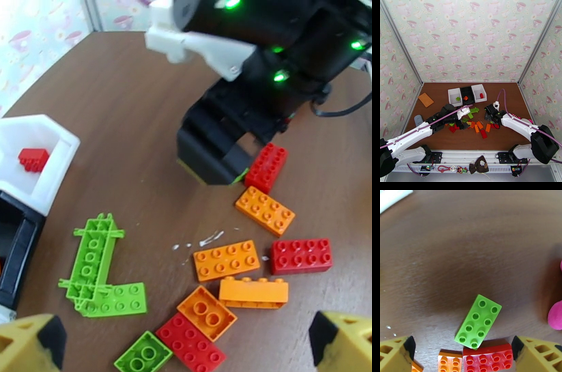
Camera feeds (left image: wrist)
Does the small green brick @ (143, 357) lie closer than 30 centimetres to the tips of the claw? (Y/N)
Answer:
Y
